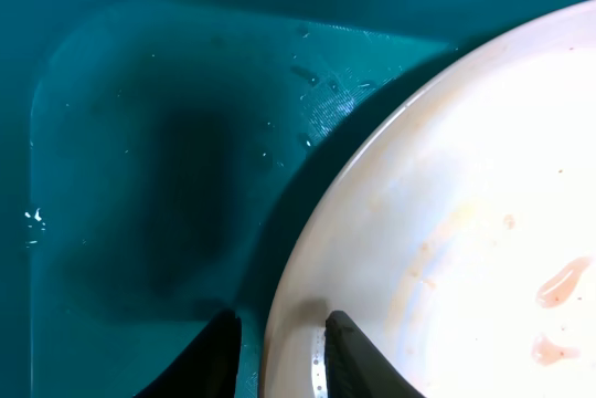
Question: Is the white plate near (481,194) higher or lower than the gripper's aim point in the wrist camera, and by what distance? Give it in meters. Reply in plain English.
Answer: Estimate: 0.028 metres up.

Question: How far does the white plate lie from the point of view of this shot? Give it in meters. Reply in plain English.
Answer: The camera is 0.103 metres from the white plate.

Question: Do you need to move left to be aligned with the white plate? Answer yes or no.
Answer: no

